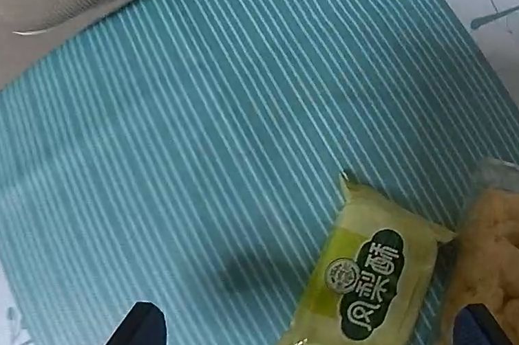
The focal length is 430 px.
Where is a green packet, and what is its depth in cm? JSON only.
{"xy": [347, 337], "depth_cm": 13.5}
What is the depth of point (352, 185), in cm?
15.5
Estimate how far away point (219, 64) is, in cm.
16.3
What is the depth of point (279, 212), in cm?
15.5
